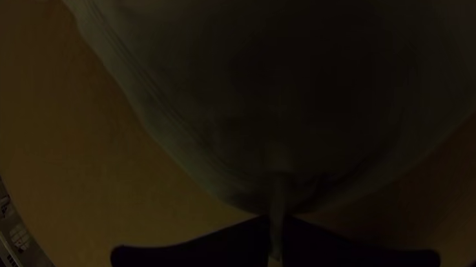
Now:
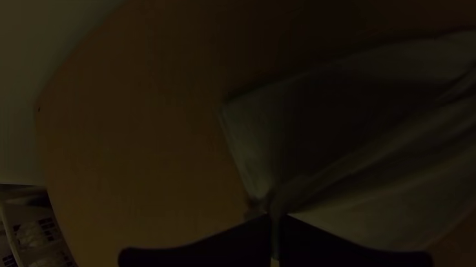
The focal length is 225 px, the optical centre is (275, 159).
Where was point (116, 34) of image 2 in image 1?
out of view
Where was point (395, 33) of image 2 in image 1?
out of view
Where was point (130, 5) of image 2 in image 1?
out of view
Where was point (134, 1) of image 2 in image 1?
out of view
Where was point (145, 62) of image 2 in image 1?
out of view
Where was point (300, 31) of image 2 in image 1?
out of view
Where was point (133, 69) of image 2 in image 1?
out of view
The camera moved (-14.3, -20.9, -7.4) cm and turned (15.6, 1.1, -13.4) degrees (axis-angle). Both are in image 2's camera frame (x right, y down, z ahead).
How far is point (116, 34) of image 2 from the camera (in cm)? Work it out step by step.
In image 1: out of view, so can't triangulate
Estimated depth ≈ 18.0 cm
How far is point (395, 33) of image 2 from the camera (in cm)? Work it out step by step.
In image 1: out of view, so can't triangulate
Estimated depth ≈ 16.9 cm
